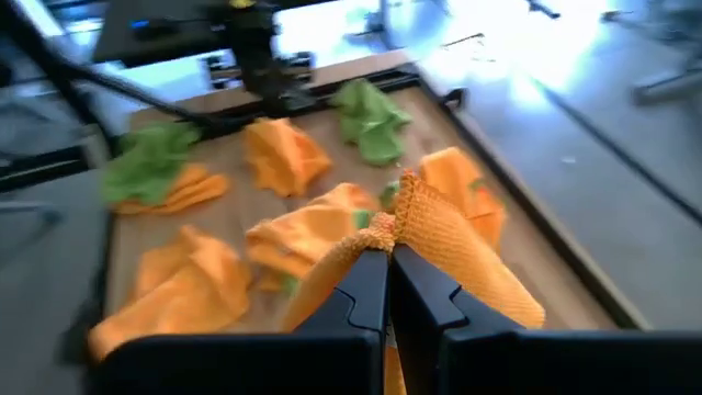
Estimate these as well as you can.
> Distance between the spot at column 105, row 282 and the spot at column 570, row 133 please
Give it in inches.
88.2
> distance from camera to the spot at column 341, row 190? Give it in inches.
25.9
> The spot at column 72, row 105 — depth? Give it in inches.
26.0
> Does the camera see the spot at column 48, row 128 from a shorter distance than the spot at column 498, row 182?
no
